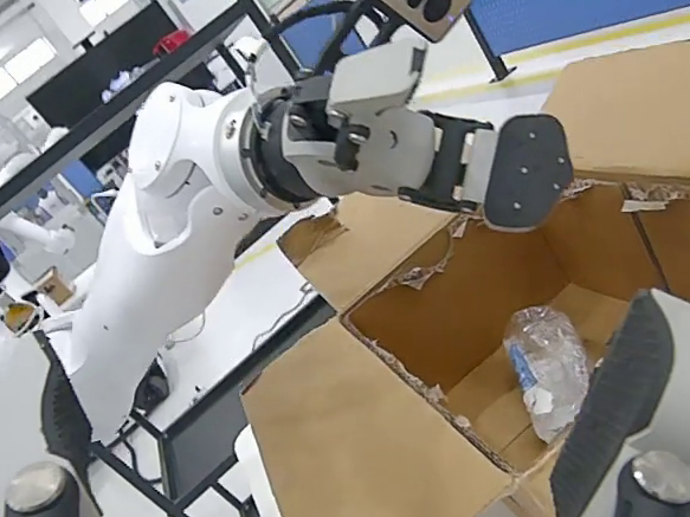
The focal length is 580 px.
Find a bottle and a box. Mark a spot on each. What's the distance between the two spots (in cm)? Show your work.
Bottle: at (548, 372), depth ≈ 51.3 cm
Box: at (436, 466), depth ≈ 32.6 cm
Offset across the image ≈ 12.5 cm
Depth offset = 51.3 - 32.6 = 18.7 cm
Distance = √(offset across the image² + depth offset²) = √(12.5² + 18.7²) = 22.5 cm
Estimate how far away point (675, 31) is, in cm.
230.3
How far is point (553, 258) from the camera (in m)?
0.644
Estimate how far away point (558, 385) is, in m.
0.505
